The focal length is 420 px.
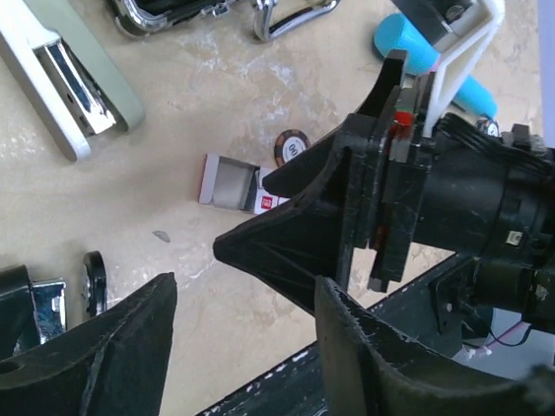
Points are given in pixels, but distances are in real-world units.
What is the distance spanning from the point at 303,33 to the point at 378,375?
0.346 m

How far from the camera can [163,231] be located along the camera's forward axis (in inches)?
11.55

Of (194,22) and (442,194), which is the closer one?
(442,194)

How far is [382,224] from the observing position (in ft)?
0.606

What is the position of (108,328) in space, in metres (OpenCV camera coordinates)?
(-0.037, 0.027, 0.092)

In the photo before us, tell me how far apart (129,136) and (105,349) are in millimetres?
218

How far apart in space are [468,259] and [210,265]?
1.213 ft

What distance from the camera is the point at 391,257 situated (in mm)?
194

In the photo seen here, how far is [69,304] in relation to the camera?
0.256 meters

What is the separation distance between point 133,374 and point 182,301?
22.2cm

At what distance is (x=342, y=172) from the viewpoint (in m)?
0.171

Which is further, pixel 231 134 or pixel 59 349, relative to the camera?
pixel 231 134

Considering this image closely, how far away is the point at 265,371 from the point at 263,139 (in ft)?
0.639

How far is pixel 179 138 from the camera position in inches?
11.73

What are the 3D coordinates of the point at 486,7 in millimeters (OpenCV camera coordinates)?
(73, -70, 149)

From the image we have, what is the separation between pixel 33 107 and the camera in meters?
0.240

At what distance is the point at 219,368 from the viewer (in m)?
0.329

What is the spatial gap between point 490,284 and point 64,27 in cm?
52.0

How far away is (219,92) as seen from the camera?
0.316 m

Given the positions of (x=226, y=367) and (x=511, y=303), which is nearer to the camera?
(x=226, y=367)

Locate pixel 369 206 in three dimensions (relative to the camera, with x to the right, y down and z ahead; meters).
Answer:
(0.036, 0.000, 0.166)

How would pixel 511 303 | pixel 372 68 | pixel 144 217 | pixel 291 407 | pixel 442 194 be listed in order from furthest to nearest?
pixel 511 303, pixel 372 68, pixel 291 407, pixel 144 217, pixel 442 194

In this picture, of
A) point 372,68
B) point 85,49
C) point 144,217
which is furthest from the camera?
point 372,68
